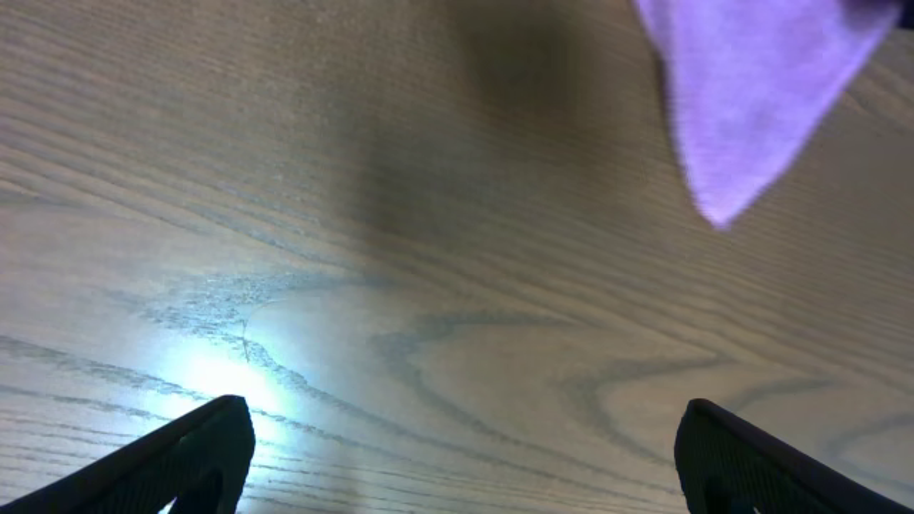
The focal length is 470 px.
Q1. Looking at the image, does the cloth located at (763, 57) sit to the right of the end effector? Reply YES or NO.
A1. YES

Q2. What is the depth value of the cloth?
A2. 28.5cm

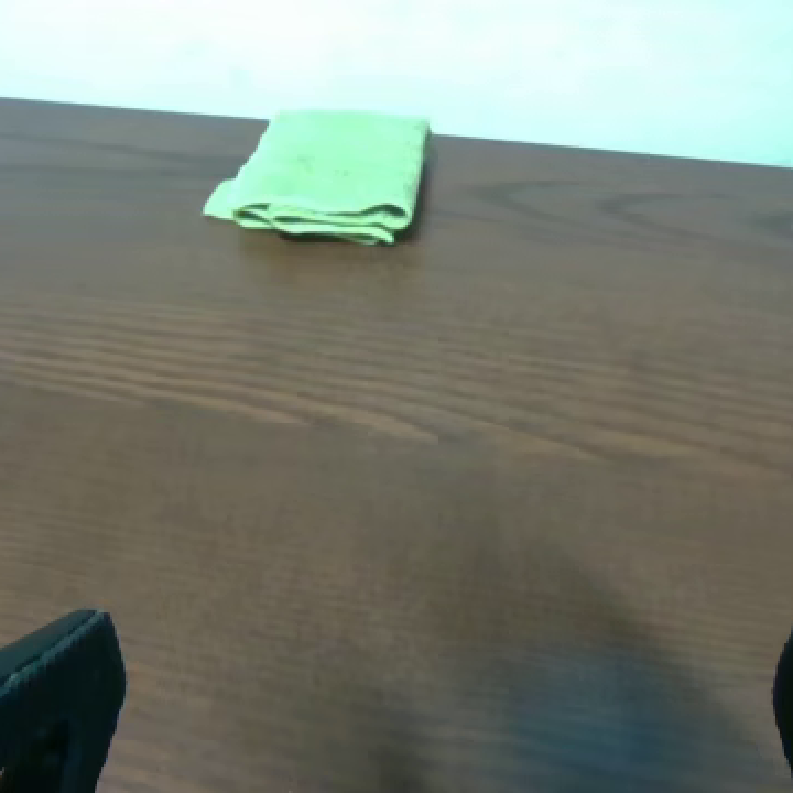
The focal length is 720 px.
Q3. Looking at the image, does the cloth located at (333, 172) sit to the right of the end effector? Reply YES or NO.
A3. NO

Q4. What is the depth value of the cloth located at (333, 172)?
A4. 46.1cm

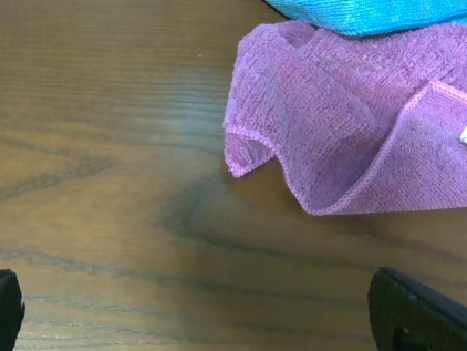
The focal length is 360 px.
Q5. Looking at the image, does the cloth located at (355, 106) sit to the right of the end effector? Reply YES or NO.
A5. YES

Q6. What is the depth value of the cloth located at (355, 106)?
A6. 21.6cm

